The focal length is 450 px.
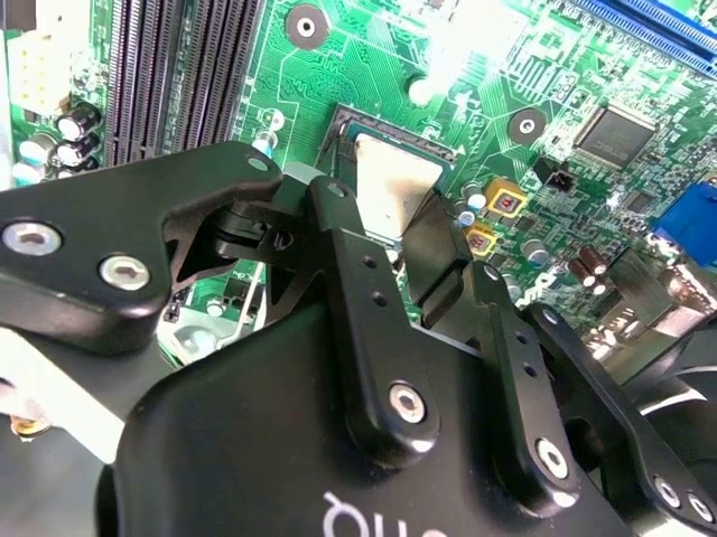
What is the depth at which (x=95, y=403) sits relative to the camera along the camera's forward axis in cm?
6.1

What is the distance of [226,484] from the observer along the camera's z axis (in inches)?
2.12

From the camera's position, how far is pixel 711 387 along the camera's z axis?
0.425 feet

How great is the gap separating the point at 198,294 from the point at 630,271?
0.570ft

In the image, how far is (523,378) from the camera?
3.45 inches

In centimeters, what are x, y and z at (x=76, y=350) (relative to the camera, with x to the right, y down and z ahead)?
(-4.1, 1.2, 6.5)

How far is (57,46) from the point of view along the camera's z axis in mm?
123

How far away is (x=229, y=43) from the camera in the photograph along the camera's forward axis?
0.124 metres

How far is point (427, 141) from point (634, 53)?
65mm

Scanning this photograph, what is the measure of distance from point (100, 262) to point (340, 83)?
94 mm

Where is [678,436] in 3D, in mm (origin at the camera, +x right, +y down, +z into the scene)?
(97, 51, 132)

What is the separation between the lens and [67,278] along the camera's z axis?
0.206 feet

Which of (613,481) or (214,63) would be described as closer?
(613,481)

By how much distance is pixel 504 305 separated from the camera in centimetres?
11.4

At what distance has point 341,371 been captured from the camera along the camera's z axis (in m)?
0.074

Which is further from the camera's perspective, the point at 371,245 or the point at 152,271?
the point at 371,245

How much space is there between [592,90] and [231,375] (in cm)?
13.6

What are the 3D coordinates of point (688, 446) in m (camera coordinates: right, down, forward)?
(0.096, 0.052, 0.127)

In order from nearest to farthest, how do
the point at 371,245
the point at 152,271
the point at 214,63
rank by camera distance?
1. the point at 152,271
2. the point at 371,245
3. the point at 214,63

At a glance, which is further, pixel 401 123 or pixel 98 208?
pixel 401 123

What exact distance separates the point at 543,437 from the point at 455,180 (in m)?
0.100

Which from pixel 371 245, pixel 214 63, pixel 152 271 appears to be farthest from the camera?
pixel 214 63

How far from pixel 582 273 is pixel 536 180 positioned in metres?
0.043
